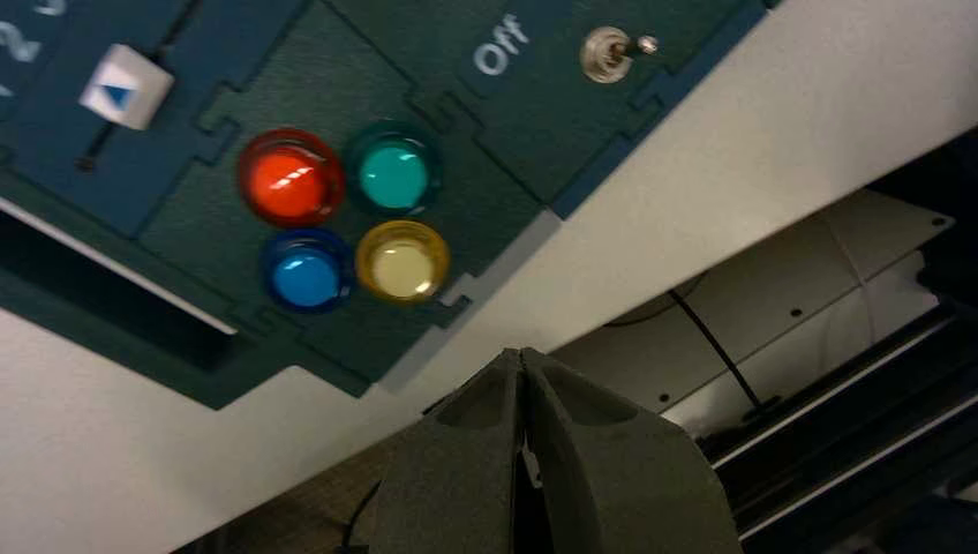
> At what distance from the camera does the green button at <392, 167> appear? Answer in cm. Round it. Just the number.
16
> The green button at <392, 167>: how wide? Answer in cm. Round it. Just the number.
2
